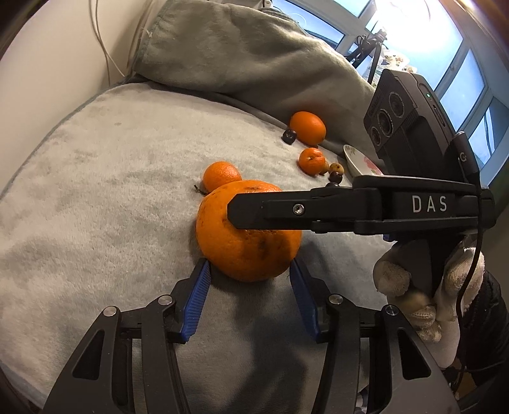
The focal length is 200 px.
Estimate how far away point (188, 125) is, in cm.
23.0
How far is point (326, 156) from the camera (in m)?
0.38
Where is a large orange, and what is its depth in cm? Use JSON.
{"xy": [241, 251], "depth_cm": 10.4}
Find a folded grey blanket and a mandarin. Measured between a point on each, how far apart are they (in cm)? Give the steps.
Folded grey blanket: pixel (254, 64), depth: about 26.5 cm
Mandarin: pixel (311, 160), depth: about 26.9 cm
Offset across the image: about 19.5 cm
Depth offset = 26.9 - 26.5 = 0.4 cm
Straight-line distance = sqrt(offset across the image^2 + depth offset^2) = sqrt(19.5^2 + 0.4^2) = 19.5 cm
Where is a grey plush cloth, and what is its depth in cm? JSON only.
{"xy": [94, 197], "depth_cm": 11.6}
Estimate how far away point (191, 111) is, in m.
0.26
